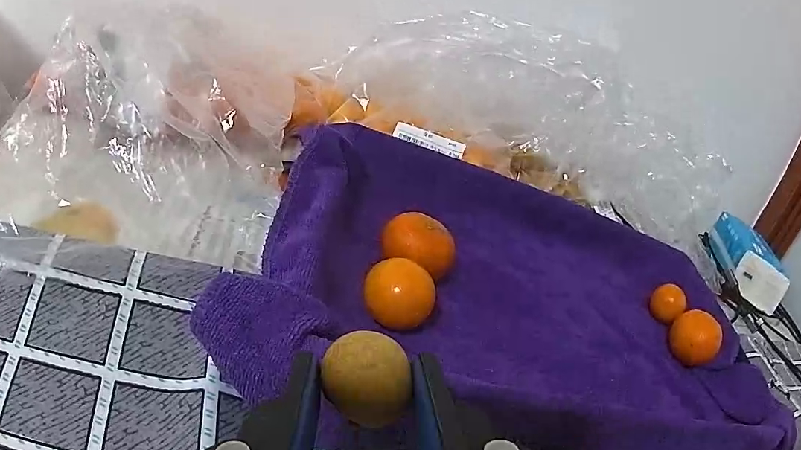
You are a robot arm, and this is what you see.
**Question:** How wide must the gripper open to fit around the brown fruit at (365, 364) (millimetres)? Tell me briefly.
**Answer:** roughly 22 millimetres

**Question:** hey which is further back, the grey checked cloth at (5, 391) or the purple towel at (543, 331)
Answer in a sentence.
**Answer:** The purple towel is the farther one.

